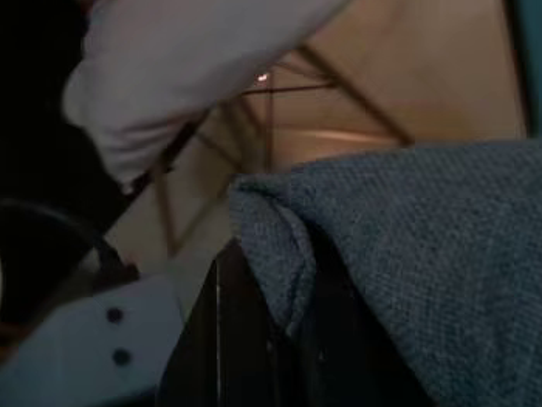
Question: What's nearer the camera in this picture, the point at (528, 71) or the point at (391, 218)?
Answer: Going with the point at (391, 218).

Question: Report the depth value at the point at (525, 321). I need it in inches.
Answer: About 2.5 inches.

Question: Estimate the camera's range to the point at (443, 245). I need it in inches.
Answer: The point at (443, 245) sits about 2.8 inches away.

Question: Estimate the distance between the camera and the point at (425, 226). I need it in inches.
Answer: The depth is 3.0 inches.

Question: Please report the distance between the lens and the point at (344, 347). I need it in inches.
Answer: Looks like 2.8 inches.

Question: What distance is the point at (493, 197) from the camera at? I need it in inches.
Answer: Somewhere near 2.9 inches.

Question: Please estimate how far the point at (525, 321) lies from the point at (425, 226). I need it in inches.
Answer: That's roughly 0.6 inches.

